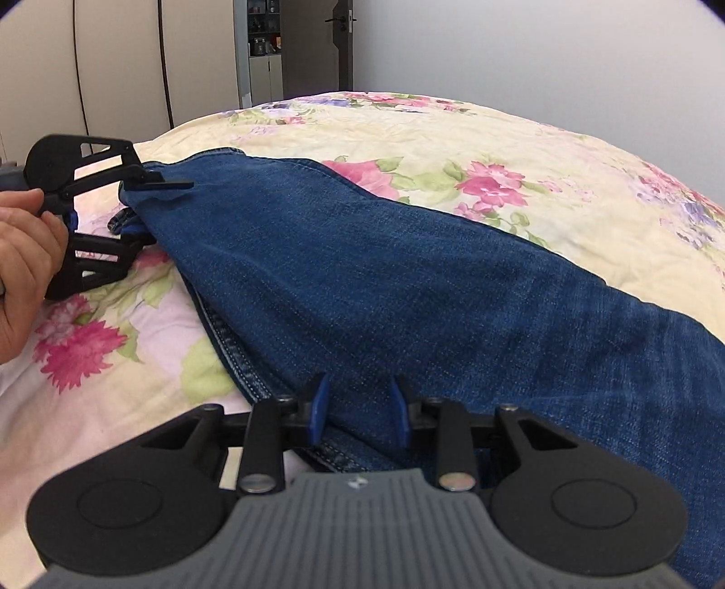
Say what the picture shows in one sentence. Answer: The picture shows dark blue denim being handled with black grippers on a bed with a flowery cover.
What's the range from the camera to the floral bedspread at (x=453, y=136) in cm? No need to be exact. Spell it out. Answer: Forty-eight centimetres
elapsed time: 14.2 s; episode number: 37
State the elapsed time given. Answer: The elapsed time is 14.2 s.
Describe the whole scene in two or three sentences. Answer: A dark blue denim garment is spread out on a bed covered with a cream floral bedspread. A hand on the left holds a black gripper that is grasping one end of the denim, while another black gripper reaches in from the bottom edge. Pale panels, a dark door and a light wall are in the background.
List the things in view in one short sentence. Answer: In view are a denim garment, a floral bedspread, two black grippers, a hand, a dark door, pale panels and a light wall.
